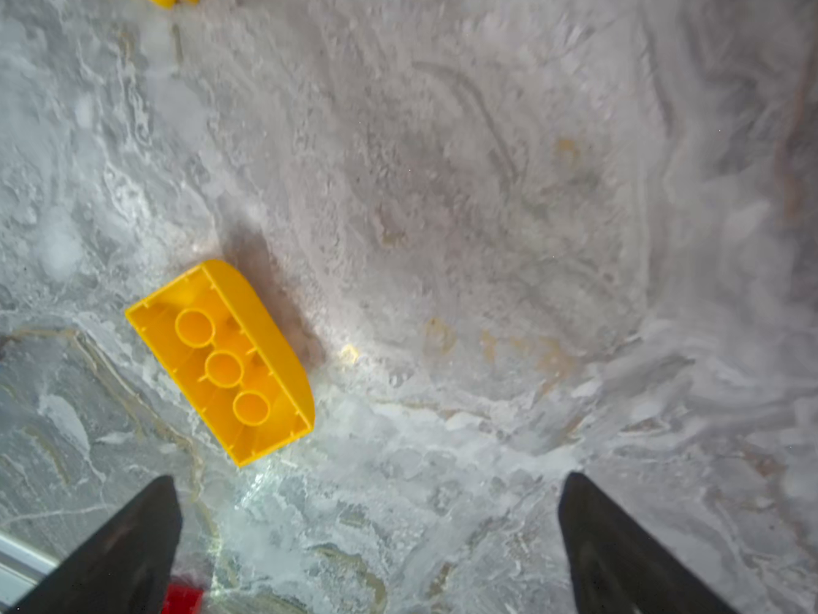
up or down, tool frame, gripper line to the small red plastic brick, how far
12.8 cm down
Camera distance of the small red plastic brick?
18.9 cm
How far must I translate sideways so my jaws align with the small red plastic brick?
8.4 cm left
